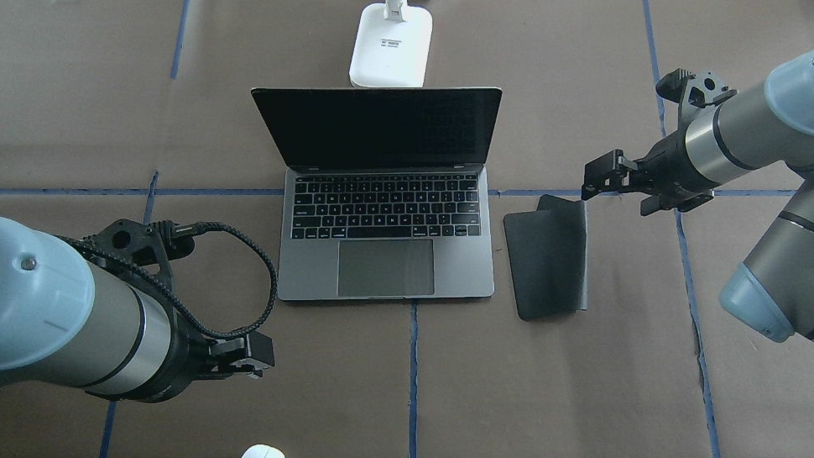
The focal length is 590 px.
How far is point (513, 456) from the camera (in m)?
0.763
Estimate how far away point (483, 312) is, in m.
0.830
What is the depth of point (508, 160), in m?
0.923
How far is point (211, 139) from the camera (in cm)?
93.0
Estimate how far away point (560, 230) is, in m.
0.864
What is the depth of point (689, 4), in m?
1.030
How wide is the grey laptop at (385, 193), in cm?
31.1
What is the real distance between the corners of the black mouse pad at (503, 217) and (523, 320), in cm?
16.3
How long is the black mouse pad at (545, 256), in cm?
19.3
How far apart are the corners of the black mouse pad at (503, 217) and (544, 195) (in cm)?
7.1
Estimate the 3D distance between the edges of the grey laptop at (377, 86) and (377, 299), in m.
0.349
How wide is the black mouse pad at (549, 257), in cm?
10.8
